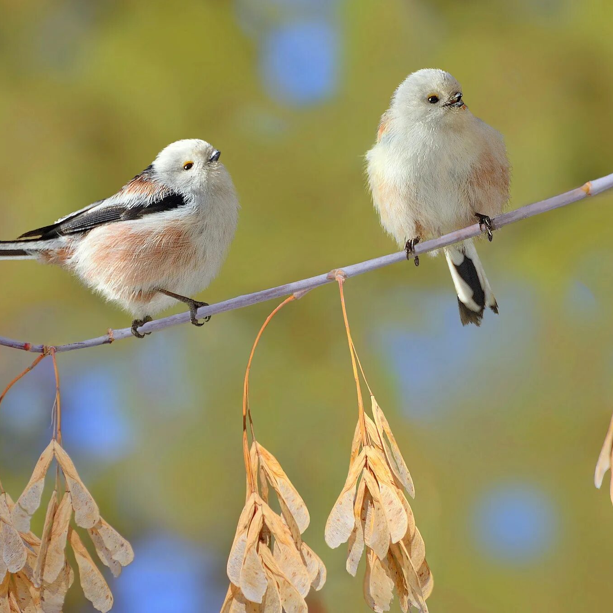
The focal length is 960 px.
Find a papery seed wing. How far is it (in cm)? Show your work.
Location: (392, 450)
Edge pixels: (372, 396), (412, 498)
Apparent size = √((412 - 372)² + (498 - 396)²) = 110 px
Real size ≈ 3.2 cm
Depth = focal length · real size / apparent size = 960 · 3.2 / 110 = 27.9 cm
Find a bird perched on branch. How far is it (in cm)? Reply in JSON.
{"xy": [117, 236], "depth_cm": 37.9}
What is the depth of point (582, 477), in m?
0.477
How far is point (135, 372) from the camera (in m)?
0.504
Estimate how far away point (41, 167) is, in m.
0.513
